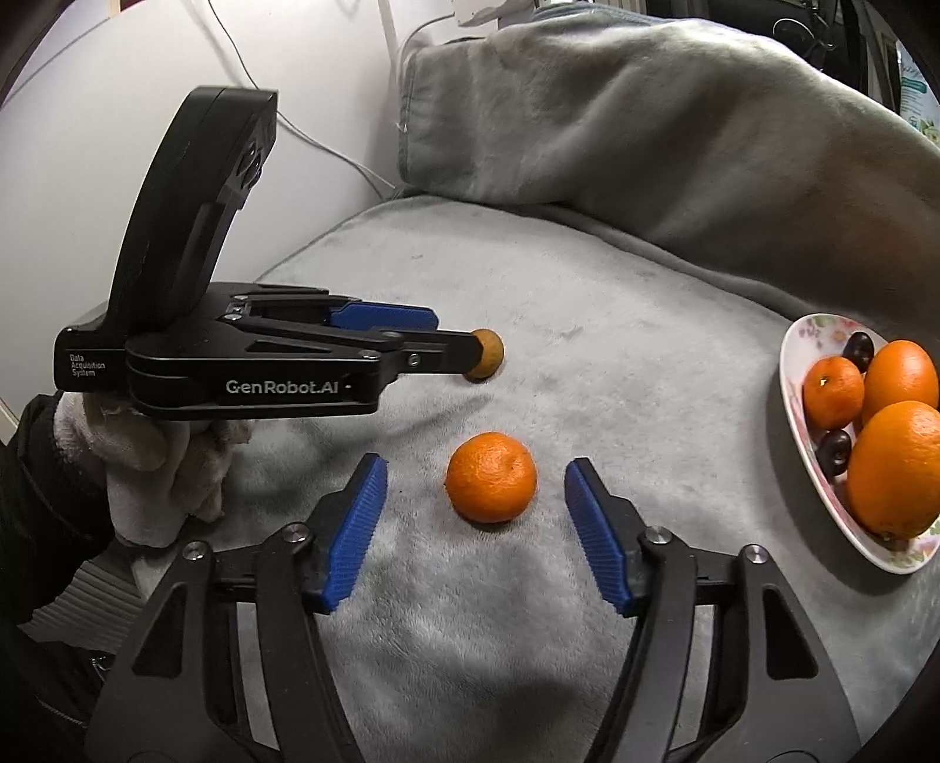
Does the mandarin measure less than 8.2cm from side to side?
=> yep
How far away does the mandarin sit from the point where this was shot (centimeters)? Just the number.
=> 13.1
